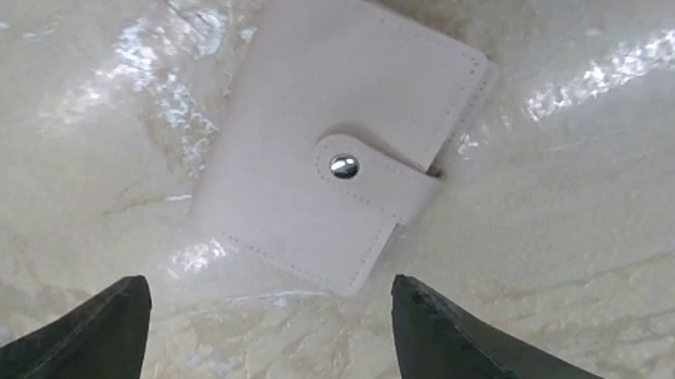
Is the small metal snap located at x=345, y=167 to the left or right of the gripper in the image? Right.
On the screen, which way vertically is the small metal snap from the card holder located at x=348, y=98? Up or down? Down.
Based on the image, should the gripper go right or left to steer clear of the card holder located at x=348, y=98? Left.
